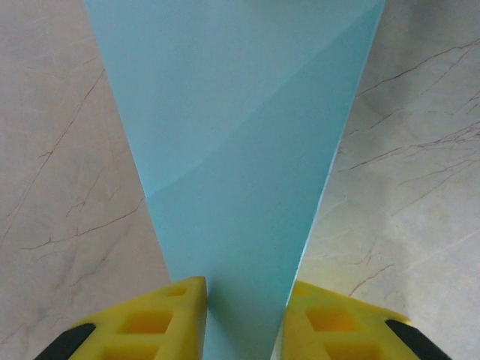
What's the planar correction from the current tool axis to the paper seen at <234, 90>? Move 0.001 m to the left and 0.054 m up.
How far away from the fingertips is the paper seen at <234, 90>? Distance is 0.072 m.
